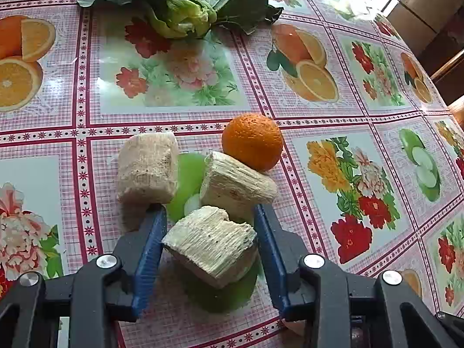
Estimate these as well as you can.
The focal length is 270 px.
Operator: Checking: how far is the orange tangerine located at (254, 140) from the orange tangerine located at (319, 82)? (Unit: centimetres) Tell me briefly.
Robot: Approximately 13.0 cm.
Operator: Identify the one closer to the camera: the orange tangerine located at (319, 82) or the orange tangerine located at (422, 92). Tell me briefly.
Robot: The orange tangerine located at (319, 82) is the nearer one.
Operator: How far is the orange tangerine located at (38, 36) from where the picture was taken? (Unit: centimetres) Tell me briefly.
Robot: 15.5 cm from the camera.
